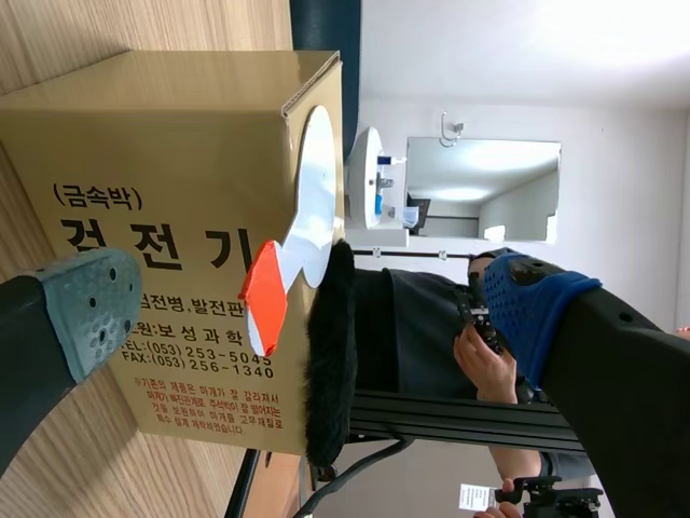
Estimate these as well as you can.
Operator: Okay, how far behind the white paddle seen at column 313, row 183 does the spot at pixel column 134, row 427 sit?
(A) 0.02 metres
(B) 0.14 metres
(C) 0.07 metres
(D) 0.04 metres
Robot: (C)
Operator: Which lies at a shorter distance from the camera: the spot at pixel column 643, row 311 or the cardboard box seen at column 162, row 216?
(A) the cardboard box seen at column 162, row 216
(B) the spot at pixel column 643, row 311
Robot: (A)
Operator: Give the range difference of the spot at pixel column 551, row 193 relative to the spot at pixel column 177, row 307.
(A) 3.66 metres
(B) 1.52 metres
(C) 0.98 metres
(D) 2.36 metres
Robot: (D)
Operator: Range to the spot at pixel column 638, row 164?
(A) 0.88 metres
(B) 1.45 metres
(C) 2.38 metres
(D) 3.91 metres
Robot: (C)
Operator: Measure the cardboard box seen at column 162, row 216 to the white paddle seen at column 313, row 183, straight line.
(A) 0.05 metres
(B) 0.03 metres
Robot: (A)
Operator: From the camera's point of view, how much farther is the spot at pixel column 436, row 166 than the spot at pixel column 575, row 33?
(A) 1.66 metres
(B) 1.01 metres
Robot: (B)
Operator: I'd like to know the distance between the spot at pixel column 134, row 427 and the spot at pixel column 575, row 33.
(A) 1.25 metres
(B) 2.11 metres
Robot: (B)
